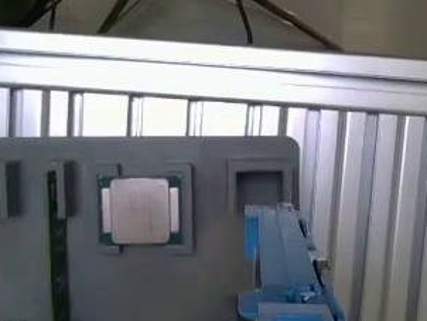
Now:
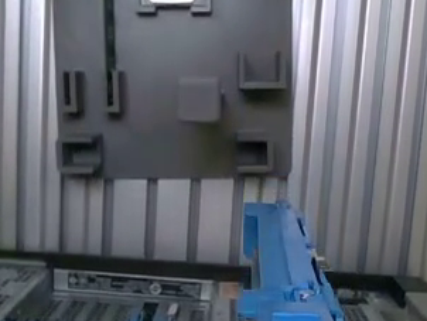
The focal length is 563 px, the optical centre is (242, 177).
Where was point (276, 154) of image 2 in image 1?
out of view
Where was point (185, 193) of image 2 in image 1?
out of view
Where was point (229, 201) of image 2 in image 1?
out of view
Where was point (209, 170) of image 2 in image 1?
out of view
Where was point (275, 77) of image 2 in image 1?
out of view
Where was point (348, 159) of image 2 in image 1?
out of view
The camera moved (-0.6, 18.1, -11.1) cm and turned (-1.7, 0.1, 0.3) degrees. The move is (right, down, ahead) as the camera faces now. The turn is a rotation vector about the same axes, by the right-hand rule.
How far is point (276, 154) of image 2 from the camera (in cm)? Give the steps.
Match in image 1: out of view, so can't triangulate
Estimated depth ≈ 51.1 cm
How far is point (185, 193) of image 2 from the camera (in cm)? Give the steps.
Match in image 1: out of view, so can't triangulate
Estimated depth ≈ 51.1 cm
